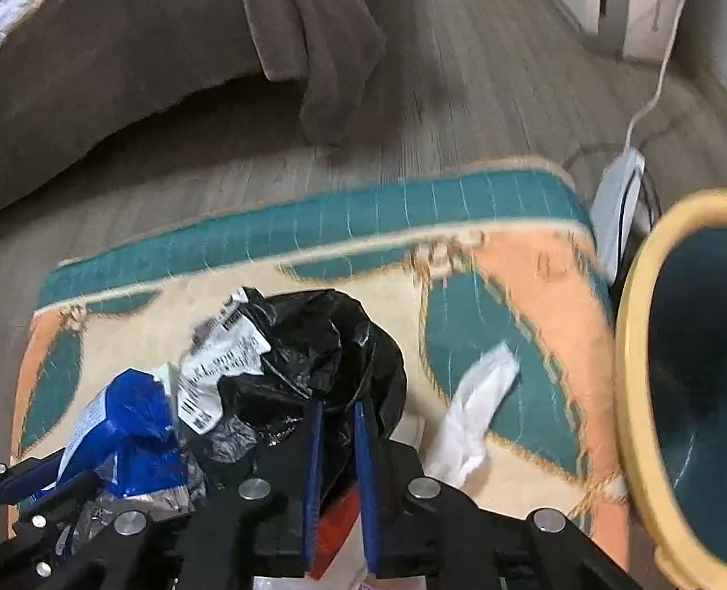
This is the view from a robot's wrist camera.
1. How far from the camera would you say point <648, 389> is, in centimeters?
15.5 centimeters.
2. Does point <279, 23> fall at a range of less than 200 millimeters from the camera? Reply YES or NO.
NO.
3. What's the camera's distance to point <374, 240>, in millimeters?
253 millimeters.
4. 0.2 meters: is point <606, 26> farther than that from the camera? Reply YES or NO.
YES.
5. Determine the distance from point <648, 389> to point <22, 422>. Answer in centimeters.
49.9 centimeters.
